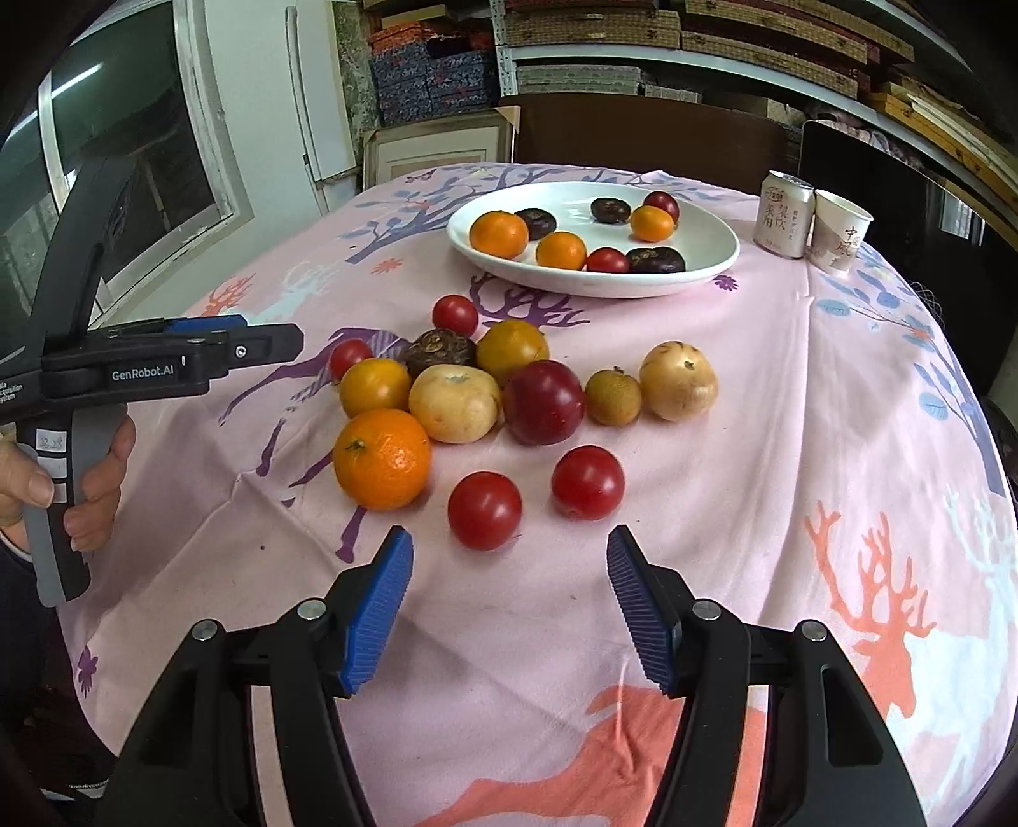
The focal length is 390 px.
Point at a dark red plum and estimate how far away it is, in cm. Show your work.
Pixel: (544, 401)
Edges: (538, 360), (549, 445)
Apparent span = √((549 − 538)² + (445 − 360)²) = 86 px
Real span ≈ 3.8 cm
Distance = focal length × real span / apparent span = 390 × 3.8 / 86 = 17.2 cm
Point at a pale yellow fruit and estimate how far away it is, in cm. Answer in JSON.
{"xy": [455, 404], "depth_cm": 17.1}
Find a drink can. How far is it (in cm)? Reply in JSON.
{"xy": [783, 223], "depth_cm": 29.1}
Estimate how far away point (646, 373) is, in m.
0.180
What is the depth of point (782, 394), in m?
0.191
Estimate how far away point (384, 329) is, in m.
0.264
